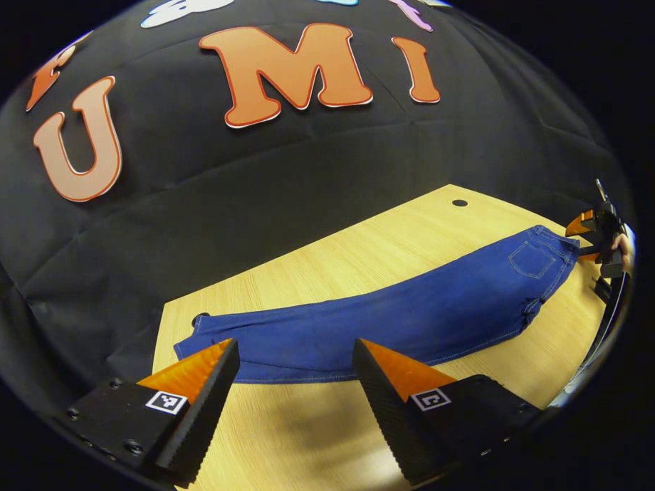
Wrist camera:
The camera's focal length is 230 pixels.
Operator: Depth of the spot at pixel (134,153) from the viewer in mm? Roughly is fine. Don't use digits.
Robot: three hundred fourteen millimetres
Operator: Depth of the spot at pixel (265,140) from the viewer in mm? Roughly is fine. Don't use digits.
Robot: four hundred forty-eight millimetres
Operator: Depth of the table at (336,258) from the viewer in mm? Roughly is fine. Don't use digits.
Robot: five hundred eighty-seven millimetres
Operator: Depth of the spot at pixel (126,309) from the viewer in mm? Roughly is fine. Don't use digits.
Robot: four hundred sixty-one millimetres
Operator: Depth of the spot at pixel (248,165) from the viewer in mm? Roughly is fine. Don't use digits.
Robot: four hundred sixty-four millimetres
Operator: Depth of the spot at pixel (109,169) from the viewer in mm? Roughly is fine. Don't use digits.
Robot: two hundred ninety-one millimetres
